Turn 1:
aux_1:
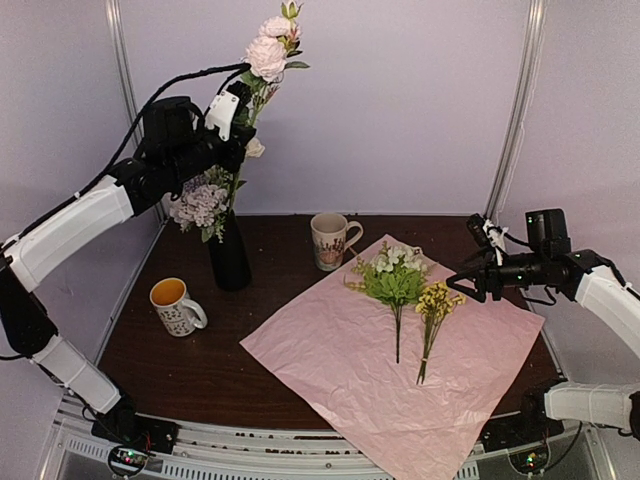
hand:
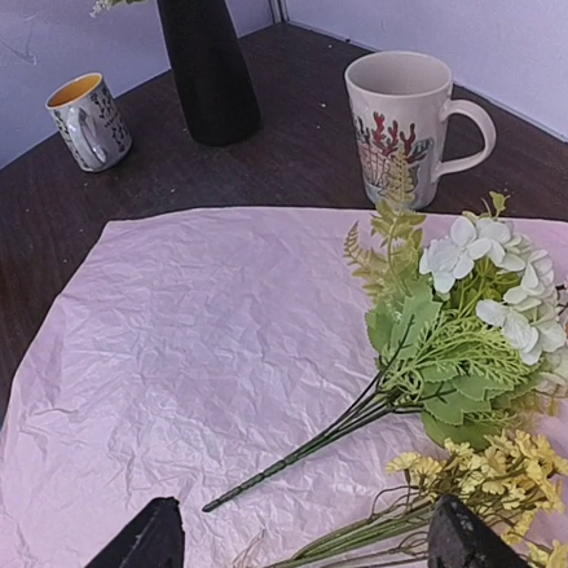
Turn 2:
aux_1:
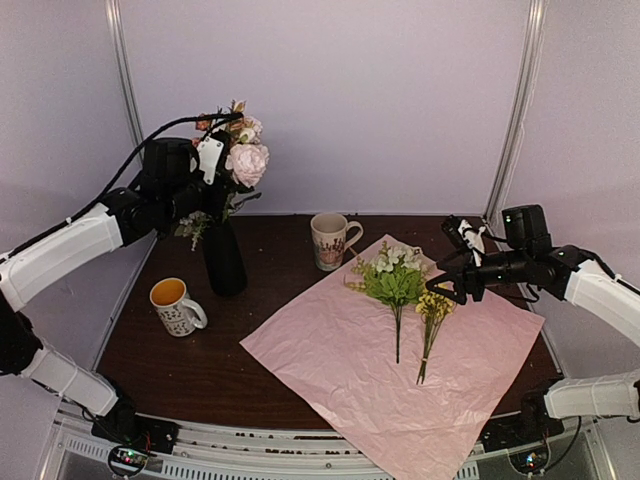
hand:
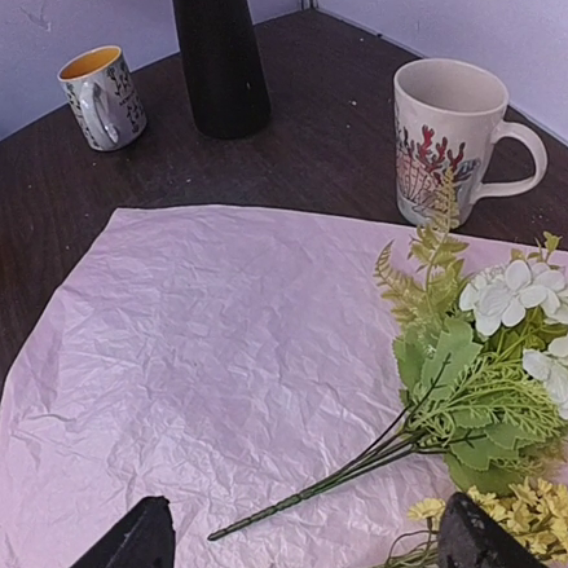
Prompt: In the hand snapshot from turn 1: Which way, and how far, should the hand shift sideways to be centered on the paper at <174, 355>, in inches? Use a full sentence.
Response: Seen from the wrist camera, the paper at <174, 355> is offset from the fingertips by 4.2 inches to the left.

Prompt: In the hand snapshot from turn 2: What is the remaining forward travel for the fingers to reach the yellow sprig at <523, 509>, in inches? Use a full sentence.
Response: The approach-axis offset between the TCP and the yellow sprig at <523, 509> is 3.2 inches.

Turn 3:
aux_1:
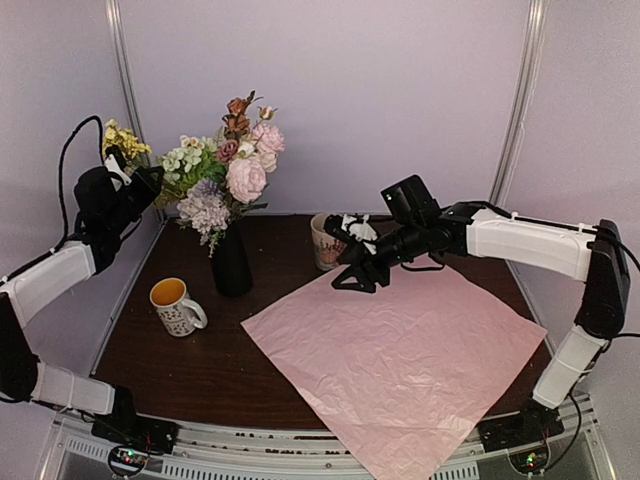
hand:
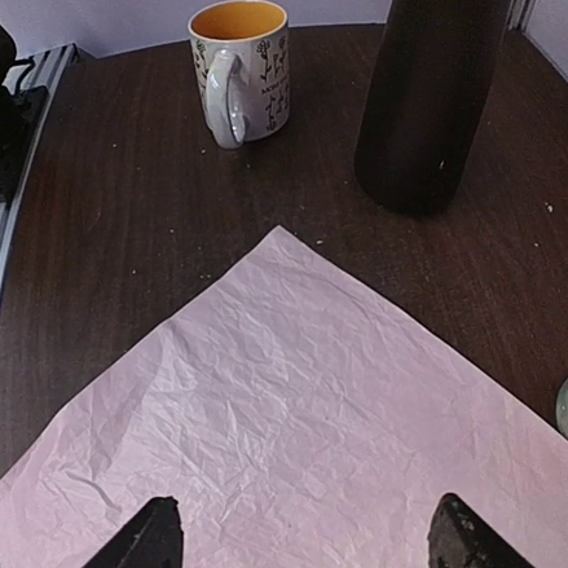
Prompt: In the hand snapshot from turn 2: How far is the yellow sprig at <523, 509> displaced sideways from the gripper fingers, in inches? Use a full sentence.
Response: I need to move sideways to line up with the yellow sprig at <523, 509>, and the move is 5.2 inches to the right.

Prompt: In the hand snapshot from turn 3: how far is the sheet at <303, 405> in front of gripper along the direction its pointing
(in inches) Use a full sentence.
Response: The forward distance from the fingertips along the gripper's axis to the sheet at <303, 405> is 6.7 inches.

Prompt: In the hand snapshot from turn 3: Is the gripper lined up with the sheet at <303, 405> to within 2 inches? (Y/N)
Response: N

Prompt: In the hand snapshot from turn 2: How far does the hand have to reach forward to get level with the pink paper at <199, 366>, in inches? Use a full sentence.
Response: Looking down the gripper's axis, the fingertips are behind the pink paper at <199, 366> by 8.6 inches.

